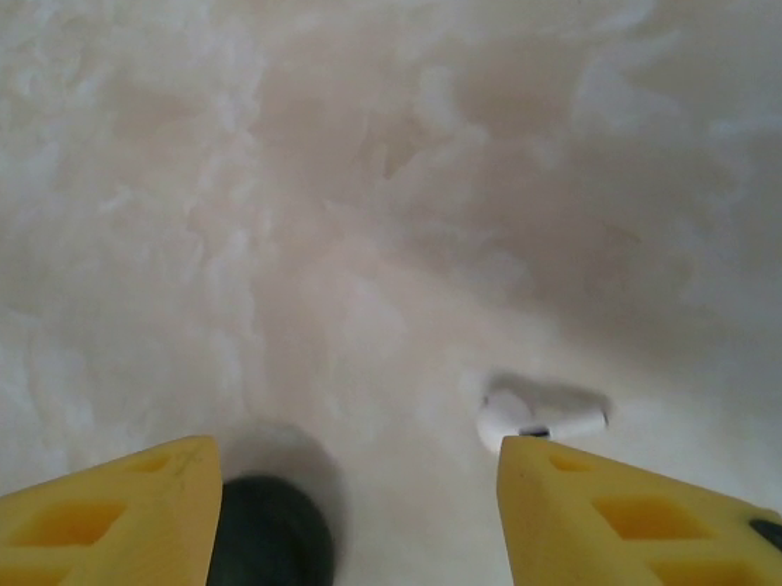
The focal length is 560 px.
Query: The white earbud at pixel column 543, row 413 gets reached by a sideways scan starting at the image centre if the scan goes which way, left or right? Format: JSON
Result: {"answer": "right"}
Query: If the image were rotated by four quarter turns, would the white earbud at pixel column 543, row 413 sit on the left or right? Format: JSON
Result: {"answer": "right"}
